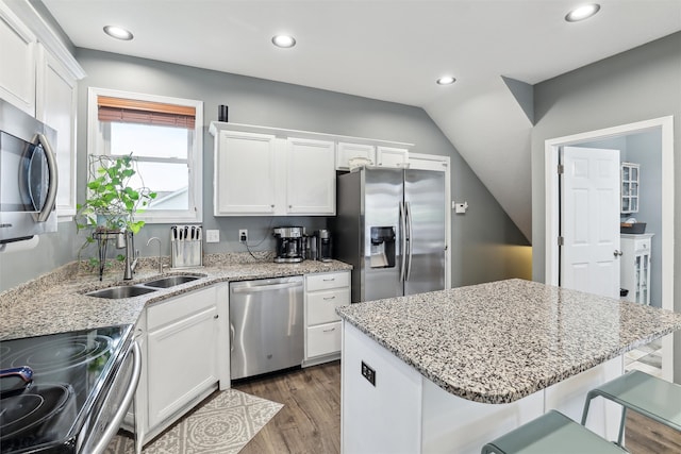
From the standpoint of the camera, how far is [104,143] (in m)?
2.69

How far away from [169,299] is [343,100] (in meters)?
2.73

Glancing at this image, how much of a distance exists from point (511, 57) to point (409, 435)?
9.96 feet

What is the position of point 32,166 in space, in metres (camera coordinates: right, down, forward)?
(-1.08, -0.21, 1.11)

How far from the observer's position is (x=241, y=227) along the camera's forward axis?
10.2ft

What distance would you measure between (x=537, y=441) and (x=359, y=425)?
2.16ft

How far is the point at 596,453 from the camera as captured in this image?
101 cm

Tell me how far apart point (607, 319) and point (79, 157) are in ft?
11.7

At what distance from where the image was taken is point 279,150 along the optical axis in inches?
117

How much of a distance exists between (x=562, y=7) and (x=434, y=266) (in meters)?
2.18

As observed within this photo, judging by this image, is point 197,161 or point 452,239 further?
point 452,239

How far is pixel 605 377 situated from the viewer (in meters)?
1.56

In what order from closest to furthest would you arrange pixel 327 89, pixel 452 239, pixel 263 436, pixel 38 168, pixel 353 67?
pixel 38 168 → pixel 263 436 → pixel 353 67 → pixel 327 89 → pixel 452 239

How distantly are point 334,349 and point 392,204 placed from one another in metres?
1.45

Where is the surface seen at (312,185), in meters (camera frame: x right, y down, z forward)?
(-0.28, -0.41, 3.14)

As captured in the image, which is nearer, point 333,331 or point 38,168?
point 38,168

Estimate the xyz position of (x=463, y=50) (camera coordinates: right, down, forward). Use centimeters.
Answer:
(103, -148, 264)

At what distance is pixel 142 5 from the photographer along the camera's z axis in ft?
6.74

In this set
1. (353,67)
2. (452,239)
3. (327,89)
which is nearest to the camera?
(353,67)

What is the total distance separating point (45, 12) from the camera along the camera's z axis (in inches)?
80.7

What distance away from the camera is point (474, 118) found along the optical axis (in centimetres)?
367

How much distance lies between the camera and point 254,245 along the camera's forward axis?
3.16 metres

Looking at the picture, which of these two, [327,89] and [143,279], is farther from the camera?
[327,89]
